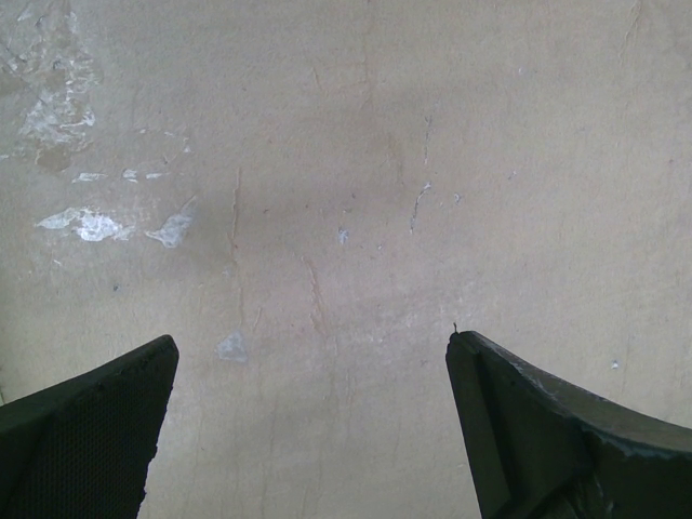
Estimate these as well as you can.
### I need the actual distance from pixel (520, 237) to pixel (497, 131), not the on-screen one. Tell me briefly.
approx 6.5 cm

### What's the camera's distance to pixel (520, 237)? Answer in a sentence.
It's about 28.3 cm away.

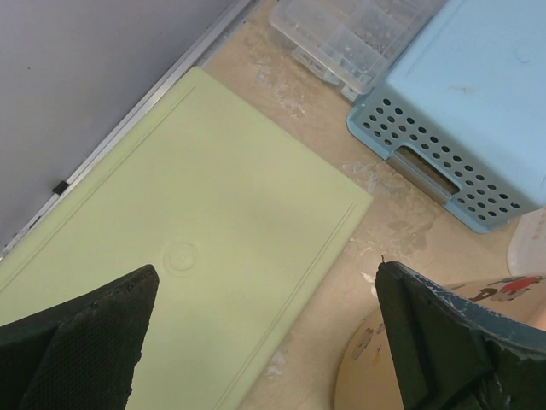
### I need the actual distance from pixel (472, 276) to pixel (479, 376), not the on-screen one. Tell me briefly.
approx 36.0 cm

### What's the camera's distance to pixel (494, 261)? Answer in a sentence.
It's about 39.3 cm away.

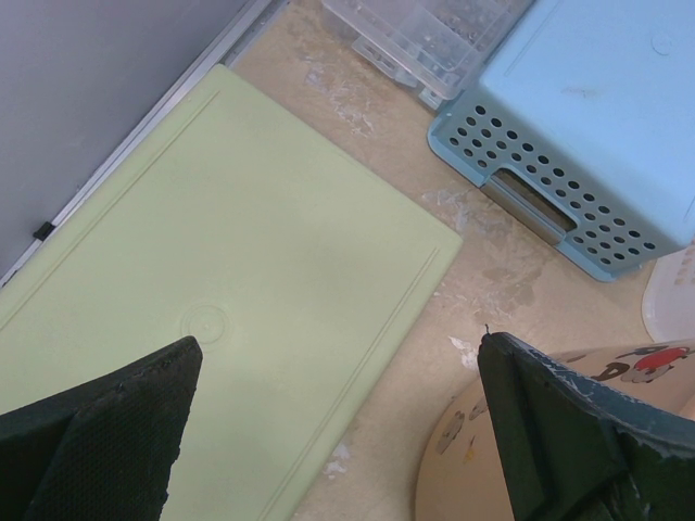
### I need the actual distance from pixel (68, 45) to pixel (60, 267), not the on-screen one. Tell me briefly.
approx 14.9 cm

### What's the camera's distance to pixel (68, 45)? Answer in a sentence.
It's about 29.9 cm away.

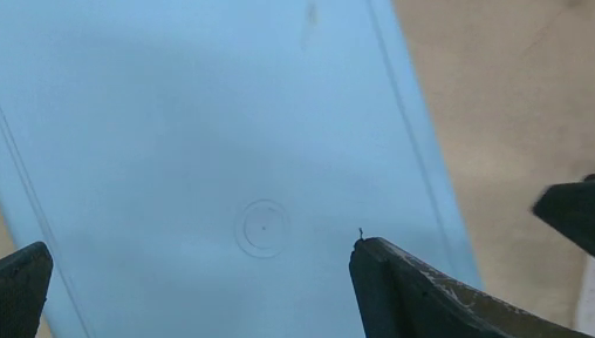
### I need the actual distance from pixel (43, 282) to pixel (582, 107), not the on-screen one. Tell me briefly.
approx 38.4 cm

### What's the camera's distance to pixel (582, 107)? Answer in a sentence.
It's about 39.0 cm away.

